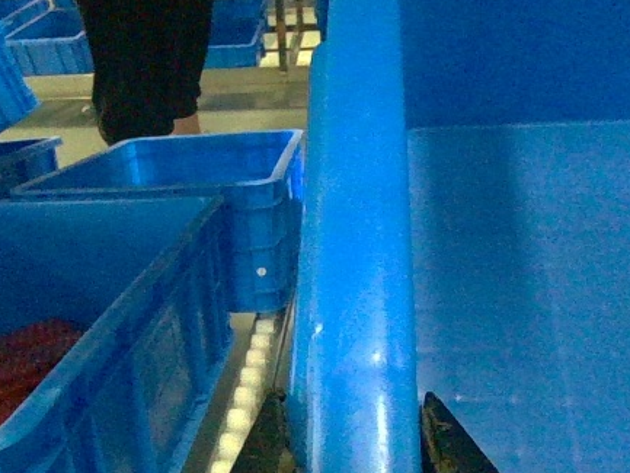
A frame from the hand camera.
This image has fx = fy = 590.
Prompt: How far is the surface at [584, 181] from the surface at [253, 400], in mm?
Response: 369 millimeters

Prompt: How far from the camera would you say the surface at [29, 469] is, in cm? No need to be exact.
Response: 24 centimeters

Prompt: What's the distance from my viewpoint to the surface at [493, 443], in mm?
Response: 222 millimeters

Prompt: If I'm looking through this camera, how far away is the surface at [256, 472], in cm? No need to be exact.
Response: 8 centimeters

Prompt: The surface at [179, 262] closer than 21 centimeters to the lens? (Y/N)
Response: N

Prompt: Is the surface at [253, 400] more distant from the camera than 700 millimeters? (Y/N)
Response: N

